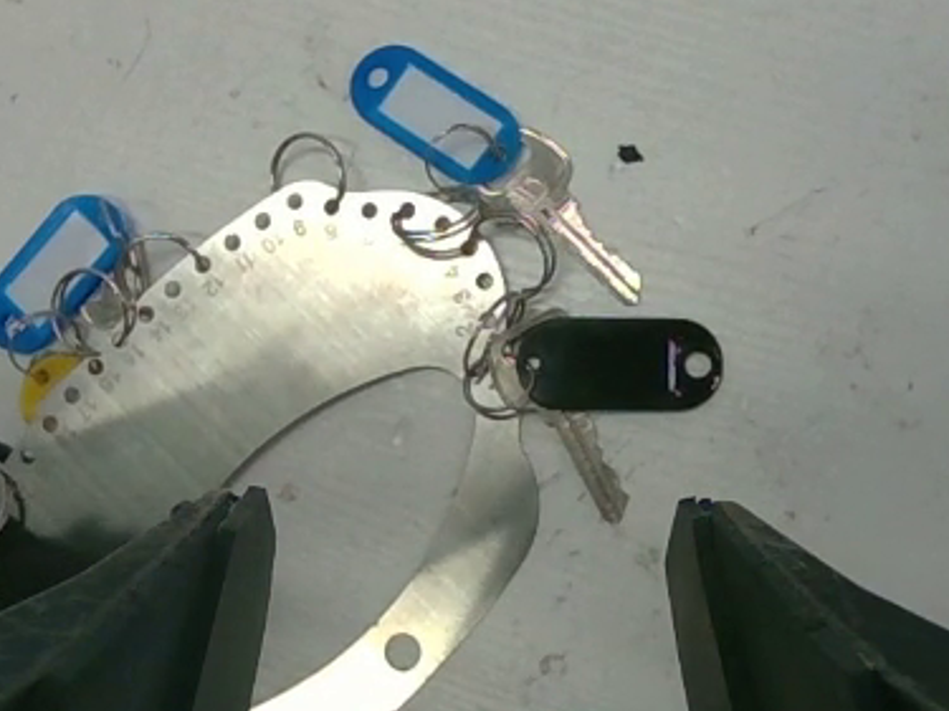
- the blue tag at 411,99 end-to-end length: 4.9 centimetres.
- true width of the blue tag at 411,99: 2.2 centimetres.
